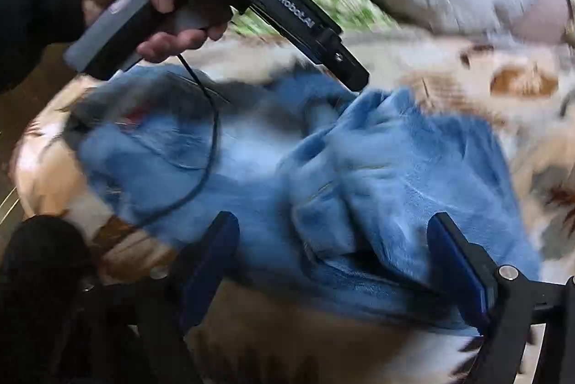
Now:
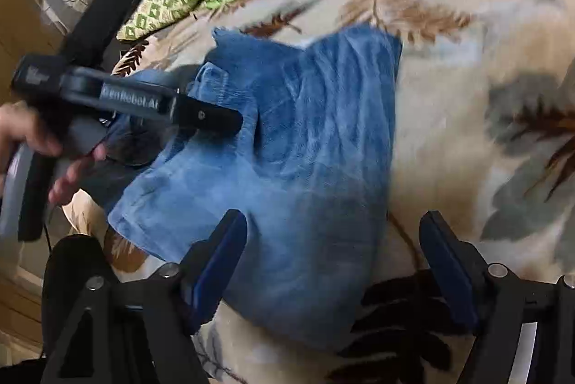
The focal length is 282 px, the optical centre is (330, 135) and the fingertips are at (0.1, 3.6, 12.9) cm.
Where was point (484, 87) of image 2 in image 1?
[529, 169]
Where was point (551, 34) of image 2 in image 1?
[569, 142]
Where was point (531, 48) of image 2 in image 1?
[558, 150]
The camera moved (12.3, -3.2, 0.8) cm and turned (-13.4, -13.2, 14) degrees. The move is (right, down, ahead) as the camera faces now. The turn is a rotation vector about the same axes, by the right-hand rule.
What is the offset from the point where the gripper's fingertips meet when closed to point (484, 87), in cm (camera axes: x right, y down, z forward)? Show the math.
Match in image 1: (529, 169)
Lens distortion: too large to triangulate
Depth ≈ 14.8 cm
Right of the camera ≈ 9.2 cm
Down from the camera ≈ -2.9 cm
Offset = (right, down, depth) - fingertips = (9.2, -2.9, 14.8) - (0.1, 3.6, 12.9) = (9.1, -6.5, 1.9) cm
Between the fingers? no
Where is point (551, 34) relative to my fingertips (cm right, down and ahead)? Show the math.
Match in image 1: (569, 142)
Lens distortion: too large to triangulate
Depth ≈ 12.5 cm
Right of the camera ≈ 13.6 cm
Down from the camera ≈ -6.2 cm
Offset = (right, down, depth) - fingertips = (13.6, -6.2, 12.5) - (0.1, 3.6, 12.9) = (13.5, -9.8, -0.4) cm
Between the fingers? no
